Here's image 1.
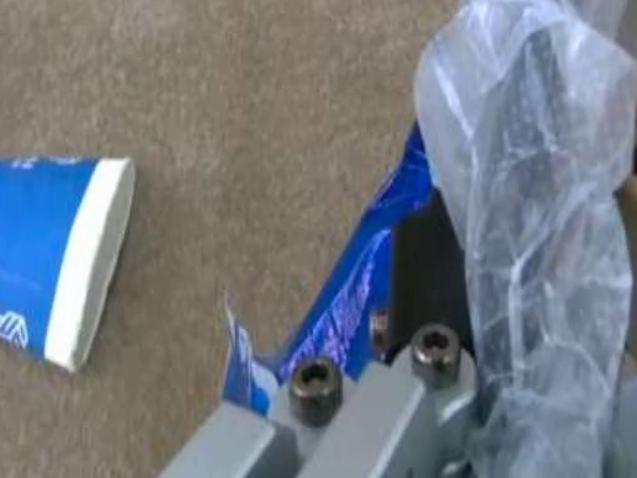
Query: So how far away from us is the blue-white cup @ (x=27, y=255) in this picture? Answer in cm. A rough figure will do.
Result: roughly 42 cm
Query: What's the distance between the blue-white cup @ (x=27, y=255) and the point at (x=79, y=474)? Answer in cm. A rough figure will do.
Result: roughly 11 cm
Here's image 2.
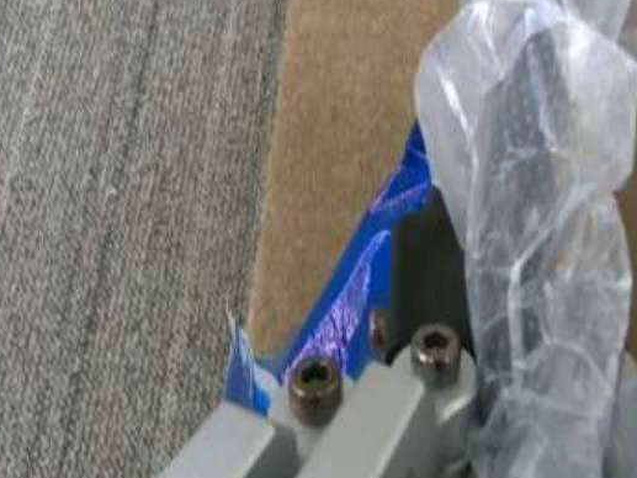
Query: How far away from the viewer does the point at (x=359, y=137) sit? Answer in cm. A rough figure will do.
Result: roughly 44 cm
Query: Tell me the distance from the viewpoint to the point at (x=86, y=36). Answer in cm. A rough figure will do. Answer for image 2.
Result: roughly 47 cm
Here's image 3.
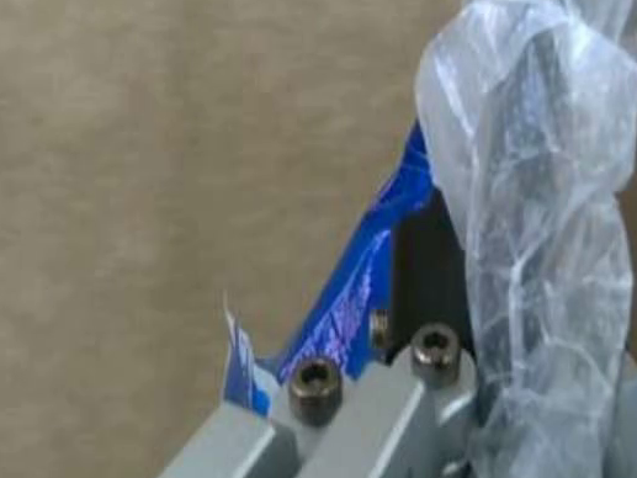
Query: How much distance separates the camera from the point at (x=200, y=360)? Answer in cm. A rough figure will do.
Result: roughly 45 cm
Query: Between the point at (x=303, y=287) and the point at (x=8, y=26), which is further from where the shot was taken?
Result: the point at (x=8, y=26)
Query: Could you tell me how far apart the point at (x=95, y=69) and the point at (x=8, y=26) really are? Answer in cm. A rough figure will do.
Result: roughly 8 cm
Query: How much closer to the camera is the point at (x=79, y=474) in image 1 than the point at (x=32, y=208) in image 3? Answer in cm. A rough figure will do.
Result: 8 cm
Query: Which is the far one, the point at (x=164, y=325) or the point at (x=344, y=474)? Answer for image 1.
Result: the point at (x=164, y=325)
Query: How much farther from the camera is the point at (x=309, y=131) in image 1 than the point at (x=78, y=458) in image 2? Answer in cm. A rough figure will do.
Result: 7 cm
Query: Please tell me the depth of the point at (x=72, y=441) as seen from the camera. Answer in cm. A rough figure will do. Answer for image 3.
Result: roughly 43 cm
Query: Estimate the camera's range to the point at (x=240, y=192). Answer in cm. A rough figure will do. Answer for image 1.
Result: roughly 45 cm
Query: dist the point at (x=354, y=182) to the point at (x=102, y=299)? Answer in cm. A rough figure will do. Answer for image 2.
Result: roughly 18 cm
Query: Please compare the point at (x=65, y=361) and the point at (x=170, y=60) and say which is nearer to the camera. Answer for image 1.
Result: the point at (x=65, y=361)
